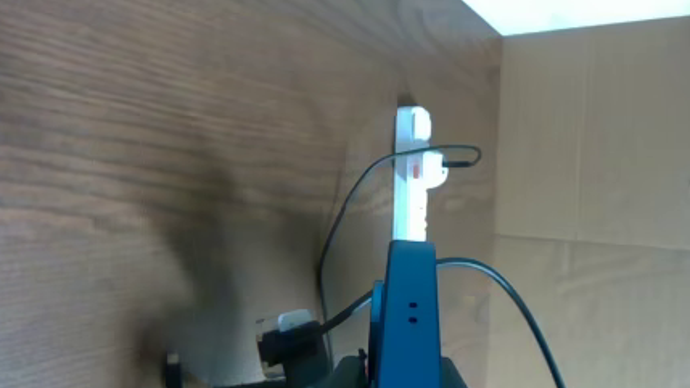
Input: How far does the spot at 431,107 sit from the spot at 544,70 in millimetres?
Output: 340
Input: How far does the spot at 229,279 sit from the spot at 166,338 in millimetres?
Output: 72
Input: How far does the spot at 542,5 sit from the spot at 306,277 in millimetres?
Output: 644
